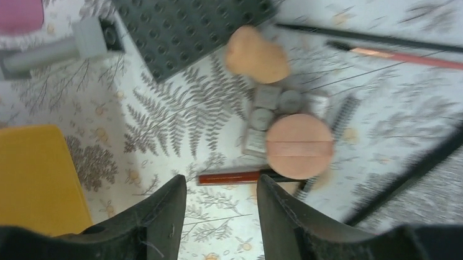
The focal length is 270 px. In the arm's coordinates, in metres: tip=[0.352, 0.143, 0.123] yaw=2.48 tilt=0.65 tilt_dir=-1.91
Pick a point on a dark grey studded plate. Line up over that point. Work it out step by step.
Dark grey studded plate: at (180, 25)
Where the gripper would land: (249, 137)
Gap right in the image: about -0.064 m
Gap up in the image: about 0.098 m
Image right, in the arm's axes = (cos(yaw), sin(yaw)) = (cos(2.48), sin(2.48)) = (-0.789, 0.614)
Image up, in the arm's axes = (-sin(yaw), cos(yaw)) = (-0.614, -0.789)
Move = gap right * image right + gap up * image up = -0.064 * (-0.789, 0.614) + 0.098 * (-0.614, -0.789) = (-0.010, -0.117) m
Goal = tip + move = (0.352, 0.143) + (-0.010, -0.117) = (0.342, 0.026) m
Distance to move = sqrt((-0.010)^2 + (-0.117)^2) = 0.117 m
Lined up before the move (within 0.02 m)? 0.117 >= 0.02, so no
